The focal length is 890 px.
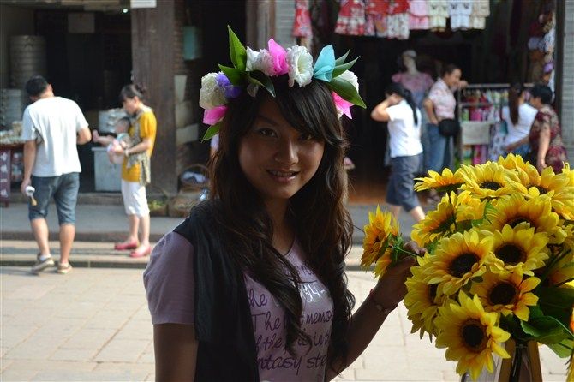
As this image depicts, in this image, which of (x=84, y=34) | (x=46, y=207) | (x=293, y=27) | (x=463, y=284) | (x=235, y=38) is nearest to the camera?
(x=463, y=284)

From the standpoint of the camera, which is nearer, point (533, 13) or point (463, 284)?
point (463, 284)

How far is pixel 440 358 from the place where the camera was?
20.0 feet

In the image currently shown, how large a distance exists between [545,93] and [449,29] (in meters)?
2.69

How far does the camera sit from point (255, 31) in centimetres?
1177

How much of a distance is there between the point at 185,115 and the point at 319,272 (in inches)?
401

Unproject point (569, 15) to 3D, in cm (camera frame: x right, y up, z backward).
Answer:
(343, 213, -1084)

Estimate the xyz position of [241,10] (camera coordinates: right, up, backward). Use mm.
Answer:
(-720, 2833, -14008)

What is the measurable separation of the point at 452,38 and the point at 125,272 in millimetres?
10623

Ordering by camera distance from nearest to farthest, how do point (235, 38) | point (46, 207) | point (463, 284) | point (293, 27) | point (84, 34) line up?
point (463, 284) → point (235, 38) → point (46, 207) → point (293, 27) → point (84, 34)

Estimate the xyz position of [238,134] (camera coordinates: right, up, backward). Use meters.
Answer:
(-0.13, 0.15, -2.31)

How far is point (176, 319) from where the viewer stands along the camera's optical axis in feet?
7.00

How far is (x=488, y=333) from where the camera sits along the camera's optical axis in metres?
1.87

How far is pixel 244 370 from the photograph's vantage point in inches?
87.0

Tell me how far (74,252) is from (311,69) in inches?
300

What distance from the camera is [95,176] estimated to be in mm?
12328

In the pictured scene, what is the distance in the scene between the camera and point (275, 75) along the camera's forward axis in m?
2.29

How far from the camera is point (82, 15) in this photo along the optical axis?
14062mm

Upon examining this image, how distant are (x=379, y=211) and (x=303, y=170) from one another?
0.85ft

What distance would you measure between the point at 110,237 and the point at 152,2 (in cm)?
303

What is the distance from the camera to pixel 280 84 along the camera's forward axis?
7.54 feet

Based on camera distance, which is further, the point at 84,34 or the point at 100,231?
the point at 84,34

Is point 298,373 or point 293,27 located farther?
point 293,27
